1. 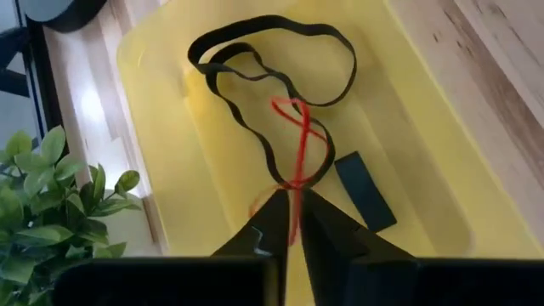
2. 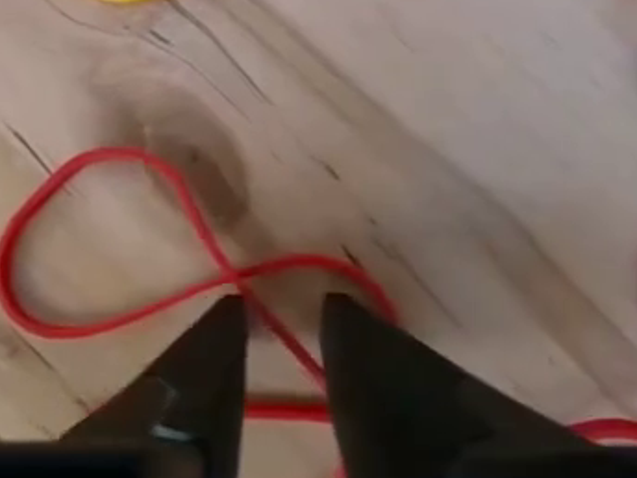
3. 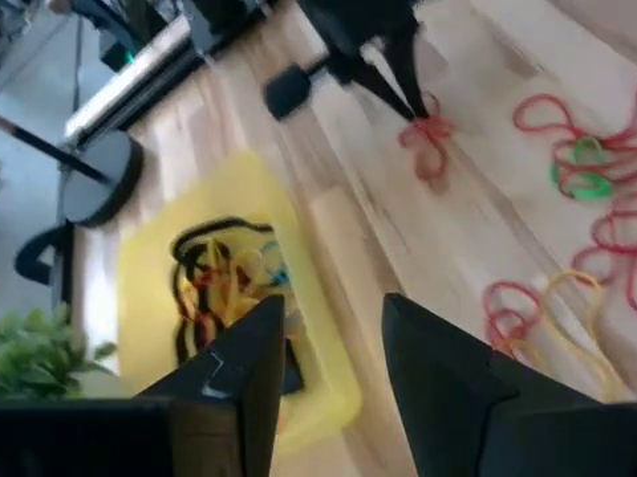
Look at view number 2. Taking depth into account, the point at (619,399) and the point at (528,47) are 6 cm apart.
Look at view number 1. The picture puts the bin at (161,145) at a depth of 22 cm.
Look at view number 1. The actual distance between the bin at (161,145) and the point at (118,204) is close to 5 cm.
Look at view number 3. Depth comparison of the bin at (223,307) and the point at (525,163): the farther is the bin at (223,307).
